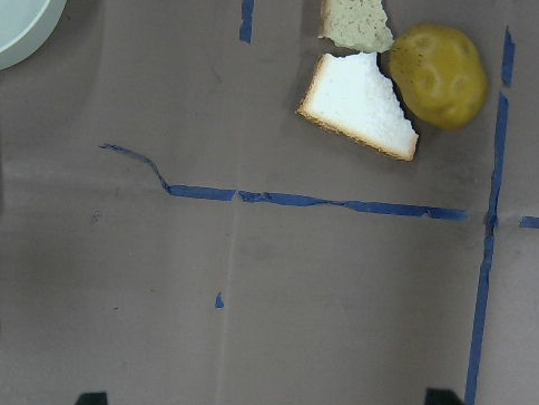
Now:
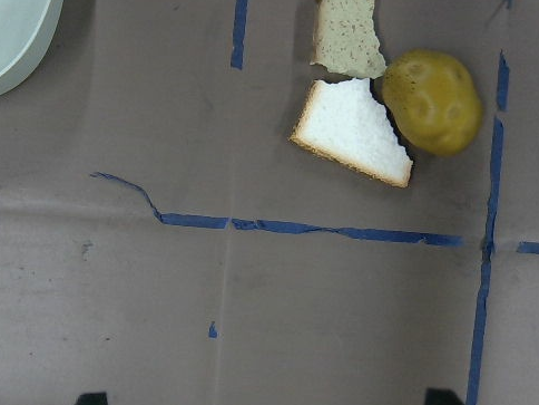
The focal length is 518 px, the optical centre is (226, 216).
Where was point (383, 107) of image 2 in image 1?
[390, 81]
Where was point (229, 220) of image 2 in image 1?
[237, 192]
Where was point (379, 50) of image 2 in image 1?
[386, 24]
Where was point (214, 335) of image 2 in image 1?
[220, 305]
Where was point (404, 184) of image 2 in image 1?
[410, 158]
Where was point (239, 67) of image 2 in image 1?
[248, 40]
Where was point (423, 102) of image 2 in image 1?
[430, 74]
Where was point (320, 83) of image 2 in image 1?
[327, 56]
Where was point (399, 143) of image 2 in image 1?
[405, 117]
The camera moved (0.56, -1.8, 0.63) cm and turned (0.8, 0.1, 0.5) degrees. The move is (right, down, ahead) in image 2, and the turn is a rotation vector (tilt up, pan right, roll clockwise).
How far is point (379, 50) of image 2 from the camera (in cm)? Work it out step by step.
Same point in image 1: (386, 24)
Lens distortion: small
Without the rotation = (386, 24) rotated by (-0.8, -0.1, -0.5) degrees = (383, 31)
Disparity in y = 31 − 50 = -19 px
Pixels from centre = 31 − 216 = -185 px
Depth = (focal length × move down − pixels from centre × move ahead) ÷ disparity = (518 × (-1.8) − (-185) × 0.63) ÷ (-19) = (-932.4 − (-116.55)) ÷ (-19) = -815.85 ÷ (-19) = 42.9 cm
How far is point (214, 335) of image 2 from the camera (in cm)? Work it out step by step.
Same point in image 1: (220, 305)
Lens distortion: small
Without the rotation = (220, 305) rotated by (-0.8, -0.1, -0.5) degrees = (220, 313)
Disparity in y = 313 − 335 = -22 px
Pixels from centre = 313 − 216 = 97 px
Depth = (focal length × move down − pixels from centre × move ahead) ÷ disparity = (518 × (-1.8) − 97 × 0.63) ÷ (-22) = (-932.4 − 61.11) ÷ (-22) = -993.51 ÷ (-22) = 45.2 cm
